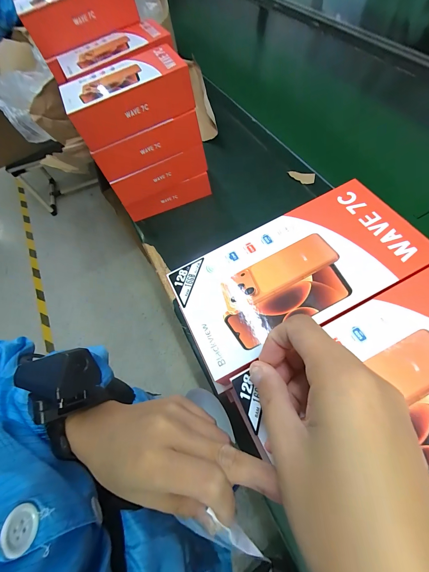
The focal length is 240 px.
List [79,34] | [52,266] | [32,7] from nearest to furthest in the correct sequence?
[32,7] < [79,34] < [52,266]

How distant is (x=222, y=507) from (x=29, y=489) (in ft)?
0.357

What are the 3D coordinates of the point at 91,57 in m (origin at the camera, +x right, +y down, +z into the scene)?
(-0.206, -0.384, 0.410)

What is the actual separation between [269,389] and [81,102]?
44.6cm

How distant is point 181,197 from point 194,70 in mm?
375

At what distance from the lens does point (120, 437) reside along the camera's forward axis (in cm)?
15.3

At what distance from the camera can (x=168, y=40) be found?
1.327 feet

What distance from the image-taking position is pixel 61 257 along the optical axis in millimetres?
1627

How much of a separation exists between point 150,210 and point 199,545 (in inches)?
21.93

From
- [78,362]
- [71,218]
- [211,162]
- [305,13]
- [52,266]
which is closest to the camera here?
[78,362]

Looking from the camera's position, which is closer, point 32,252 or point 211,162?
point 211,162

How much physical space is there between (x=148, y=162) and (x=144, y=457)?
0.440 meters

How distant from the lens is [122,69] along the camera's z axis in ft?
1.222

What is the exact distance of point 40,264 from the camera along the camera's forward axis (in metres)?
1.602

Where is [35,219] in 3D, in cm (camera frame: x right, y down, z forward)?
(-137.8, -51.4, 187.7)

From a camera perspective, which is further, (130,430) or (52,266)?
(52,266)

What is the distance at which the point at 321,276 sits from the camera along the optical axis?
0.175m

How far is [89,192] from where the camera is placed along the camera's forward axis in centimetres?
185.5

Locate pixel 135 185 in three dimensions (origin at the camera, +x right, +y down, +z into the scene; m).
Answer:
(-0.148, -0.189, 0.457)

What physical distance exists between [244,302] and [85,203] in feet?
6.687

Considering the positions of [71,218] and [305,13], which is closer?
[305,13]

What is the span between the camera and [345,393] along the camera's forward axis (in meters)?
0.086

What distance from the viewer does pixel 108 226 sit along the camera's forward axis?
1.653 meters
